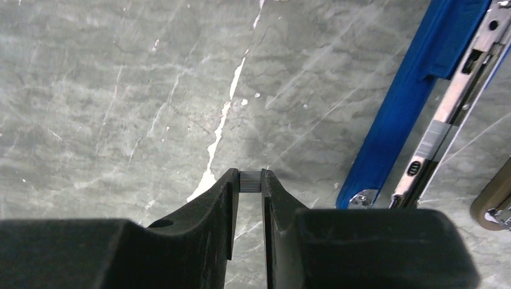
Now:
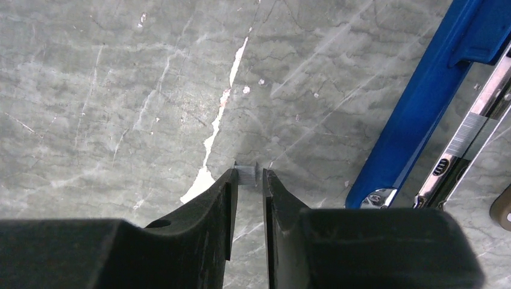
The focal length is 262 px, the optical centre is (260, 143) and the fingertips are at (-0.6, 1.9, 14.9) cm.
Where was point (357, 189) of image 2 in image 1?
[345, 191]
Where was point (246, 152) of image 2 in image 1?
[245, 157]
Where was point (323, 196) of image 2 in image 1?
[315, 197]
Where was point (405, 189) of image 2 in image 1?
[385, 189]
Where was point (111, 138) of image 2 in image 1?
[127, 144]
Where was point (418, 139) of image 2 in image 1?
[397, 144]
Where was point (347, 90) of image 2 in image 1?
[333, 101]
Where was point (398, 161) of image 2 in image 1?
[380, 164]
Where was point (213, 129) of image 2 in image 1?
[215, 136]
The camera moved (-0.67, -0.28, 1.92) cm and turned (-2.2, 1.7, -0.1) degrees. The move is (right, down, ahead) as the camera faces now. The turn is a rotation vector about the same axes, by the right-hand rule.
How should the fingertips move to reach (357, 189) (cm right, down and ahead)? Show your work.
Match in image 1: (345, 191)
Lens distortion: small
With the camera's turn undone = (345, 191) rotated by (2.2, -1.7, 0.1) degrees = (336, 180)
Disparity in x = 336 - 357 = -21 px
Pixels from centre = 336 - 260 = 76 px
Depth = (focal length * move right - pixels from centre * move ahead) / disparity = (262 * (-0.67) - 76 * 1.92) / (-21) = (-175.54 - 145.92) / (-21) = -321.46 / (-21) = 15.3 cm
Right of the camera = (x - centre x) * depth / focal length = (357 - 260) * 15.3 / 262 = 5.7 cm
Down from the camera = (y - centre y) * depth / focal length = (189 - 143) * 15.3 / 262 = 2.7 cm
From the fingertips = (right, down, depth) - fingertips = (5.7, 2.7, 15.3) - (-0.6, 1.9, 14.9) = (6.3, 0.8, 0.4) cm
If I closed now, would that point be between the fingertips? no
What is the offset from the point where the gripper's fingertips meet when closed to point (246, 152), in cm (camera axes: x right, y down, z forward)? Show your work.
Match in image 1: (245, 157)
Lens distortion: small
With the camera's turn undone = (245, 157) rotated by (2.2, -1.7, 0.1) degrees = (237, 147)
Disparity in x = 237 - 246 = -9 px, too small to triangulate
Depth: about 15.1 cm
Right of the camera = (x - centre x) * depth / focal length = (246 - 260) * 15.1 / 262 = -0.8 cm
Down from the camera = (y - centre y) * depth / focal length = (152 - 143) * 15.1 / 262 = 0.5 cm
From the fingertips = (right, down, depth) - fingertips = (-0.8, 0.5, 15.1) - (-0.6, 1.9, 14.9) = (-0.2, -1.4, 0.2) cm
If I closed now, would that point be between the fingertips? maybe
